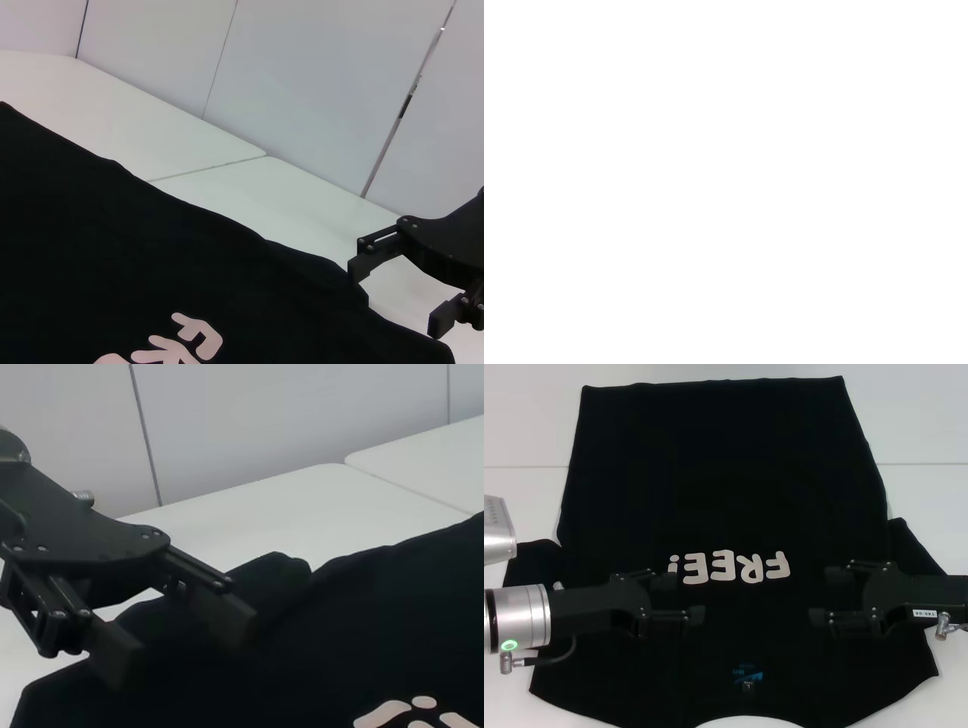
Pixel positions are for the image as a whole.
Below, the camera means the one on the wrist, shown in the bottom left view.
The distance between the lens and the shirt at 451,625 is 47.2 centimeters.
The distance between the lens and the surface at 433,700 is 40.3 centimeters.
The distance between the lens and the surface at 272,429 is 86.6 centimeters.
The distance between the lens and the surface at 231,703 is 42.7 centimeters.
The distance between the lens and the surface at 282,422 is 86.8 centimeters.
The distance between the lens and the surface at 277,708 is 41.6 centimeters.
